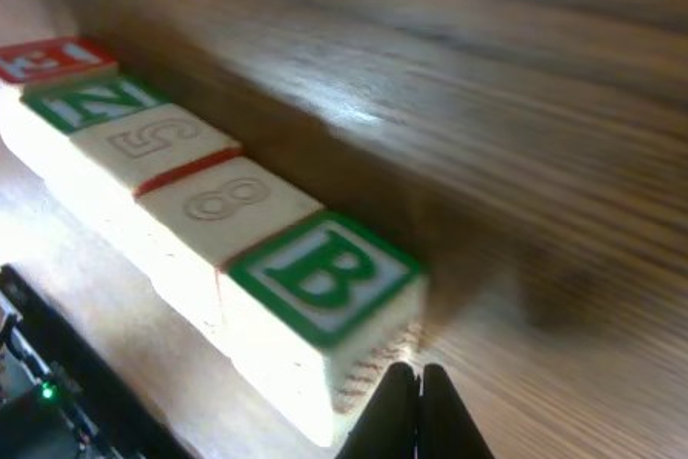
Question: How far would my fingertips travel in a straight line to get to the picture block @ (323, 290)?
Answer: Approximately 0.025 m

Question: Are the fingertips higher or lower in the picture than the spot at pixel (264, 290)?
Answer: Lower

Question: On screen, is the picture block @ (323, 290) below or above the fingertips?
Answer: Above

